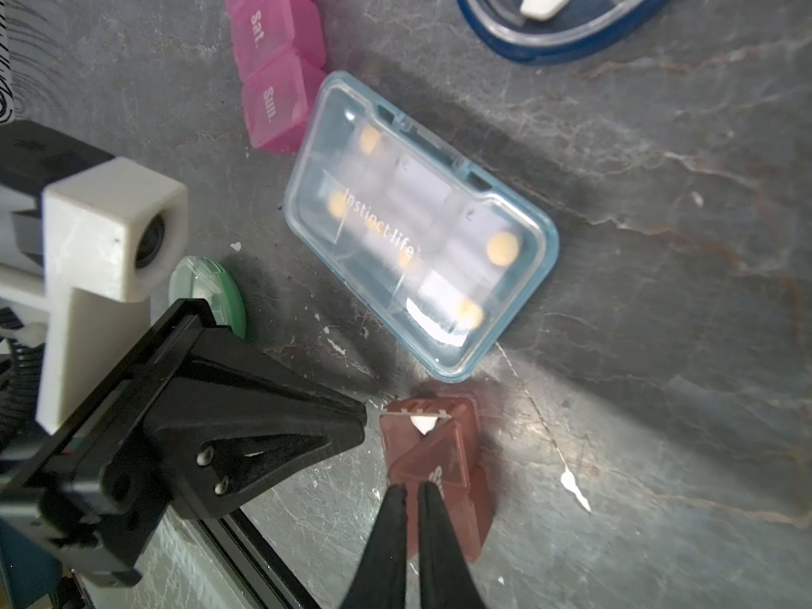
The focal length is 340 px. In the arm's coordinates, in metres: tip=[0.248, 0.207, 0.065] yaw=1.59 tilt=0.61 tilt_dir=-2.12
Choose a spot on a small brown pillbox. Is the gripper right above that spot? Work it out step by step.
Small brown pillbox: pixel (434, 444)
Going straight down, the gripper lands at: (474, 426)
Gap right in the picture ≈ -0.014 m
Gap up in the picture ≈ -0.007 m
Picture right, in the arm's axes = (cos(yaw), sin(yaw)) = (cos(1.59), sin(1.59)) = (-0.019, 1.000)
Picture up, in the arm's axes = (-sin(yaw), cos(yaw)) = (-1.000, -0.019)
Move = gap right · picture right + gap up · picture up = -0.014 · (-0.019, 1.000) + (-0.007) · (-1.000, -0.019) = (0.007, -0.014) m
Target = tip + move = (0.248, 0.207) + (0.007, -0.014) = (0.255, 0.193) m
Length of the move = √(0.007² + (-0.014)²) = 0.016 m
Lined up (within 0.02 m)? 0.016 < 0.02, so yes
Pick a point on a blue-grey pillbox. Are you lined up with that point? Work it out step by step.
Blue-grey pillbox: pixel (419, 248)
Going straight down, the gripper lands at: (474, 426)
Gap right in the picture ≈ -0.028 m
Gap up in the picture ≈ 0.065 m
Picture right, in the arm's axes = (cos(yaw), sin(yaw)) = (cos(1.59), sin(1.59)) = (-0.019, 1.000)
Picture up, in the arm's axes = (-sin(yaw), cos(yaw)) = (-1.000, -0.019)
Move = gap right · picture right + gap up · picture up = -0.028 · (-0.019, 1.000) + 0.065 · (-1.000, -0.019) = (-0.064, -0.029) m
Target = tip + move = (0.248, 0.207) + (-0.064, -0.029) = (0.184, 0.178) m
Length of the move = √((-0.064)² + (-0.029)²) = 0.070 m
Lined up (within 0.02 m)? 0.070 ≥ 0.02, so no
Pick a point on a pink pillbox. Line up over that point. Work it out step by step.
Pink pillbox: pixel (276, 78)
Going straight down, the gripper lands at: (474, 426)
Gap right in the picture ≈ -0.091 m
Gap up in the picture ≈ 0.134 m
Picture right, in the arm's axes = (cos(yaw), sin(yaw)) = (cos(1.59), sin(1.59)) = (-0.019, 1.000)
Picture up, in the arm's axes = (-sin(yaw), cos(yaw)) = (-1.000, -0.019)
Move = gap right · picture right + gap up · picture up = -0.091 · (-0.019, 1.000) + 0.134 · (-1.000, -0.019) = (-0.132, -0.094) m
Target = tip + move = (0.248, 0.207) + (-0.132, -0.094) = (0.116, 0.113) m
Length of the move = √((-0.132)² + (-0.094)²) = 0.162 m
Already lined up (within 0.02 m)? 0.162 ≥ 0.02, so no
